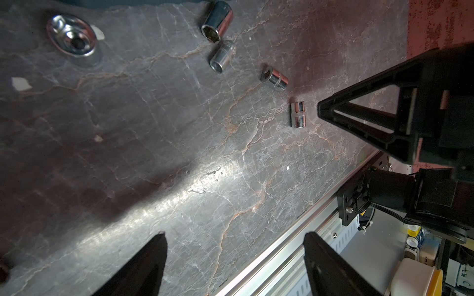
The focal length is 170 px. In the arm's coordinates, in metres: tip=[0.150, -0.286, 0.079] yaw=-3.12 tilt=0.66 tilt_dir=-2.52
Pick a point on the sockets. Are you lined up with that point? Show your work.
Sockets: pixel (298, 115)
Spot straight below the gripper: (194, 197)
Error right in the image ~ 0.130 m
Error up in the image ~ 0.073 m
Image right, in the arm's axes = (cos(yaw), sin(yaw)) = (cos(-3.12), sin(-3.12)) = (-1.000, -0.022)
Image up, in the arm's axes = (-sin(yaw), cos(yaw)) = (0.022, -1.000)
Move = error right * image right + error up * image up = 0.130 * (-1.000, -0.022) + 0.073 * (0.022, -1.000) = (-0.128, -0.076) m
New position = tip + move = (0.150, -0.286) + (-0.128, -0.076) = (0.022, -0.362) m
Length of the move = sqrt((-0.128)**2 + (-0.076)**2) = 0.149 m
Lined up (within 0.02 m)? 0.149 >= 0.02, so no
